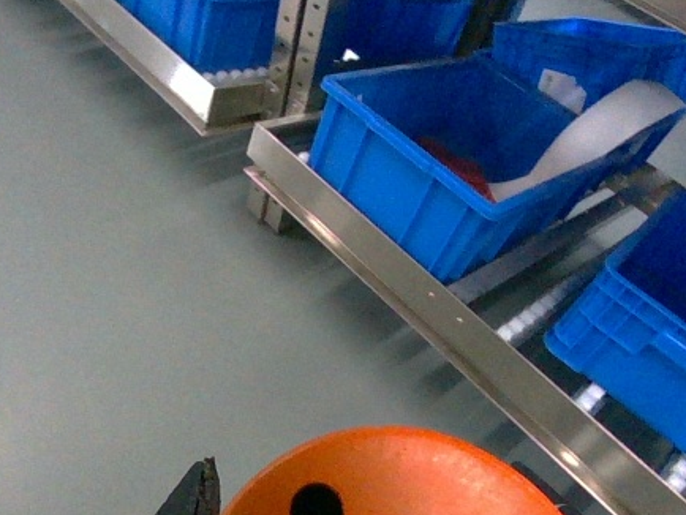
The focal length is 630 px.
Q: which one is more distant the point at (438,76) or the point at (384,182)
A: The point at (438,76)
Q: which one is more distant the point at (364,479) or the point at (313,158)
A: The point at (313,158)
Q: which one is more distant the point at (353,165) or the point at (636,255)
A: The point at (636,255)
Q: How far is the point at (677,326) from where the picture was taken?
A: 33.2 inches
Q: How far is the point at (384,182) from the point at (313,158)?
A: 6.1 inches
